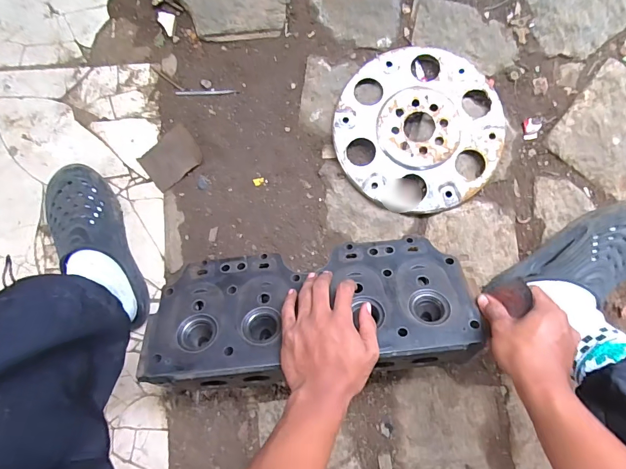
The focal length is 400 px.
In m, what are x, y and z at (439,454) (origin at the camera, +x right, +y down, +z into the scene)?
(0.199, 0.347, 0.629)

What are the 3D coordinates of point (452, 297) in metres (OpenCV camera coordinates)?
(0.179, 0.080, 0.510)

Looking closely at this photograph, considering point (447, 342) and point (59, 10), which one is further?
point (59, 10)

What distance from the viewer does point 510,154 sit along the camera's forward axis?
0.65 metres

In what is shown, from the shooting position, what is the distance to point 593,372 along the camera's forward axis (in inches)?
17.92

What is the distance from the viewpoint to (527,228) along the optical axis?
64.6cm

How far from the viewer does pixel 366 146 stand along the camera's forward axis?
2.098 ft

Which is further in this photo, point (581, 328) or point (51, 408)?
point (581, 328)

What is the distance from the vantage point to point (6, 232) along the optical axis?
643mm

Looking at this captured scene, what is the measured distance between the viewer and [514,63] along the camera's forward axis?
2.122 feet

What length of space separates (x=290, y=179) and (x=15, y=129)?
46.9cm

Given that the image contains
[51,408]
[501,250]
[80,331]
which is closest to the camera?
[51,408]

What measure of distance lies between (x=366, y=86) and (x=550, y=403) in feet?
1.64

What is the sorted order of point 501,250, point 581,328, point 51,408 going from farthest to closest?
point 501,250
point 581,328
point 51,408

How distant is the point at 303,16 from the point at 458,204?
1.309ft

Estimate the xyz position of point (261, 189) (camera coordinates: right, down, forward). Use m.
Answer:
(-0.085, -0.075, 0.658)

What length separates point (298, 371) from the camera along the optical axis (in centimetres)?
44.2

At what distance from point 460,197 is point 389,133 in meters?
0.15

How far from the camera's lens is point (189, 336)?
513mm

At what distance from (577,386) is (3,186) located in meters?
0.88

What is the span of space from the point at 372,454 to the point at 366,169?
0.46 m

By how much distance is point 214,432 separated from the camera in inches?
24.89

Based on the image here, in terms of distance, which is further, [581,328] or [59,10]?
[59,10]
